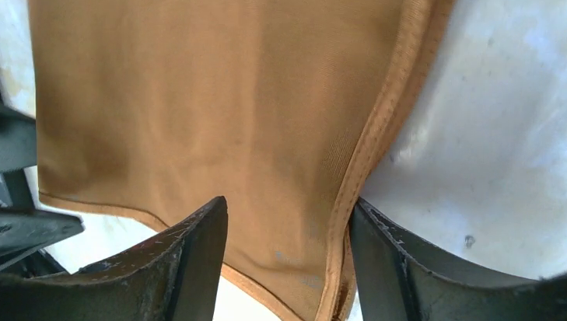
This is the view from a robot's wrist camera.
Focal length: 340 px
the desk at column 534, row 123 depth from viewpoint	10.4 cm
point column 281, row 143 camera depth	16.2 cm
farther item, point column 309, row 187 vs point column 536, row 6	Point column 309, row 187
